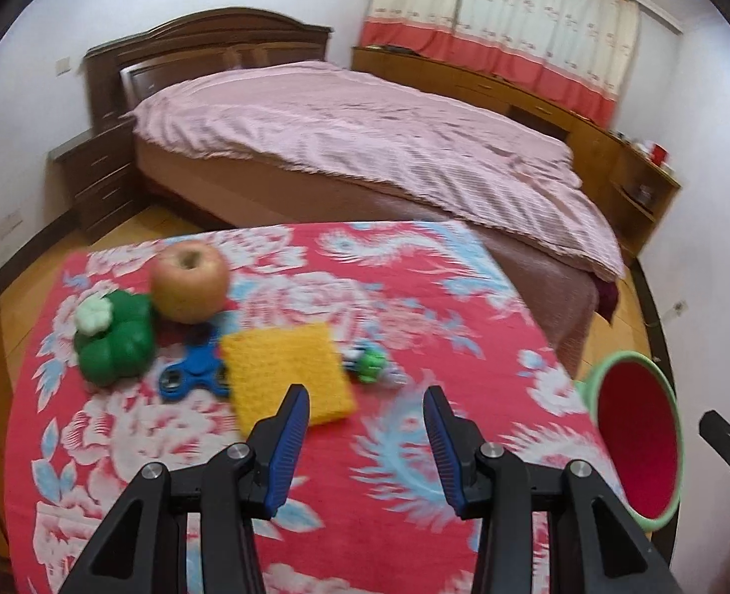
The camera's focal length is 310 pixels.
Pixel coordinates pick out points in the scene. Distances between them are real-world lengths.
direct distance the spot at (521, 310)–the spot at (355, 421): 0.22 metres.
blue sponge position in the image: Not in the image.
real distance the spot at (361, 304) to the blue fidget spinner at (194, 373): 0.16 metres.
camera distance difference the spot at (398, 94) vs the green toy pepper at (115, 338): 1.37 metres.
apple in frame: Yes.
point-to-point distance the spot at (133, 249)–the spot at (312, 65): 2.26 metres.
